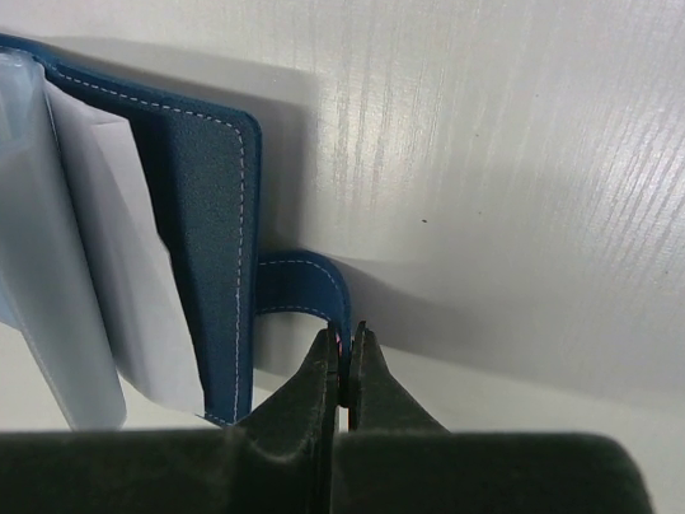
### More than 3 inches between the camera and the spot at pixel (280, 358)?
yes

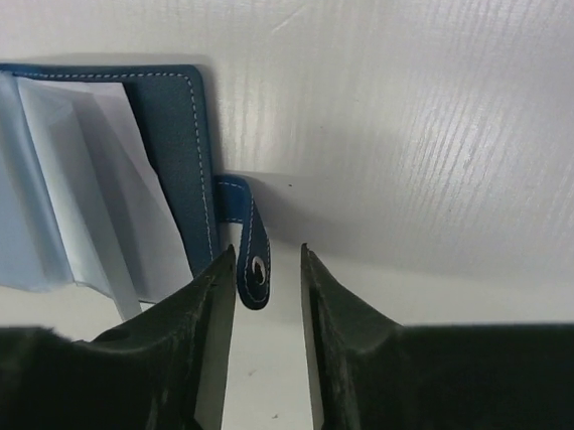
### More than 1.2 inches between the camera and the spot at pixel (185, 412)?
yes

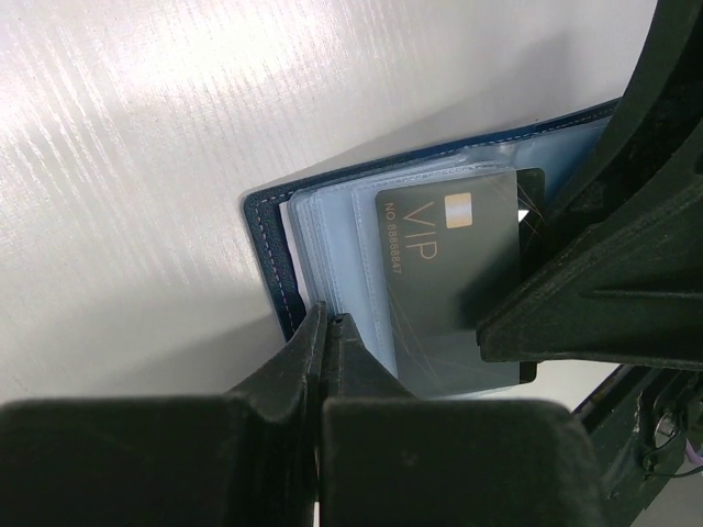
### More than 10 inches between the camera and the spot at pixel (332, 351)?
no

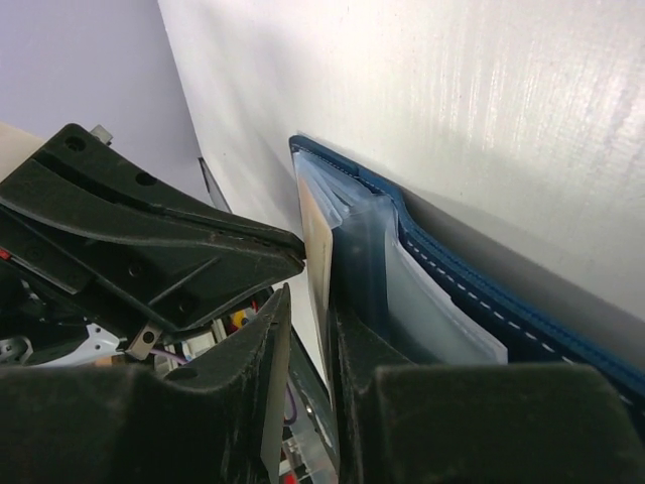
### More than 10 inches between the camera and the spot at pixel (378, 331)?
no

